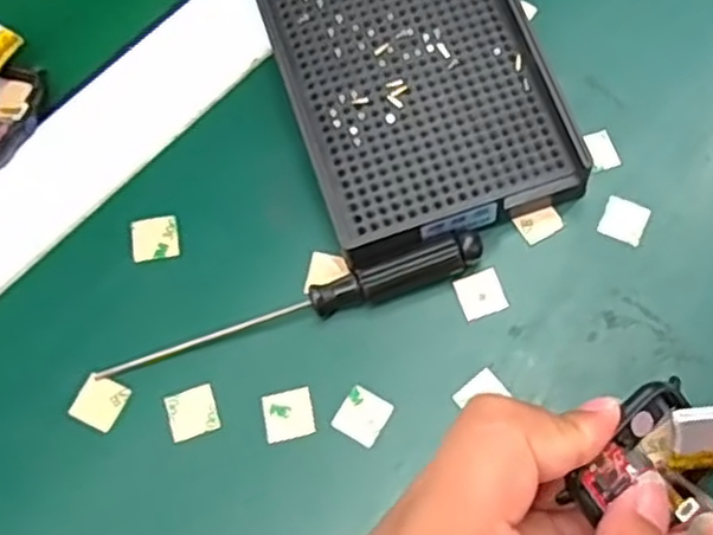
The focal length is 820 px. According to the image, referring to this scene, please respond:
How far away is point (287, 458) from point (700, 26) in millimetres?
230

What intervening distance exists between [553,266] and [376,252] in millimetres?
63

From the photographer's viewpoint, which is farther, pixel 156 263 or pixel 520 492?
pixel 156 263

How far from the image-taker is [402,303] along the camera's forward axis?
0.936 feet

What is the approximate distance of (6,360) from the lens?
291 millimetres

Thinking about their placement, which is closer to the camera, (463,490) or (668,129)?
(463,490)

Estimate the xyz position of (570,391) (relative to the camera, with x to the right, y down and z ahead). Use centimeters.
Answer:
(7.2, 4.2, 27.0)

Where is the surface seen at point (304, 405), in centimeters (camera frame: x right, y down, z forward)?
(-1.6, 4.6, 27.9)

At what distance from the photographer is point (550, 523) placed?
23.1 centimetres

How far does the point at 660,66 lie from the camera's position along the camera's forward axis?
0.307 meters

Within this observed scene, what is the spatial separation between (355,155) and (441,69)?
4.6 centimetres

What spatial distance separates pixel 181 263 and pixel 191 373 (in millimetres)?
40

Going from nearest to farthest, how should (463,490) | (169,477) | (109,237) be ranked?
(463,490)
(169,477)
(109,237)

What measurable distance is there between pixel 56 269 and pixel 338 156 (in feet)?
0.342

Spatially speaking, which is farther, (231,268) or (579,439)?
(231,268)

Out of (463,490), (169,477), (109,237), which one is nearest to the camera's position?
(463,490)

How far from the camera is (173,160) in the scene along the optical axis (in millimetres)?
315

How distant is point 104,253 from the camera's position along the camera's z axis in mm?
302

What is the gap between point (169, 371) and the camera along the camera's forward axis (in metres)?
0.289

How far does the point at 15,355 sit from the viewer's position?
29.1 centimetres

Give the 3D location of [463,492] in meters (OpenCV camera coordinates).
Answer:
(0.025, 0.051, 0.186)

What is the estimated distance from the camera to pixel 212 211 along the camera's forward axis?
0.307 metres

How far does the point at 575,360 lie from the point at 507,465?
0.303 feet
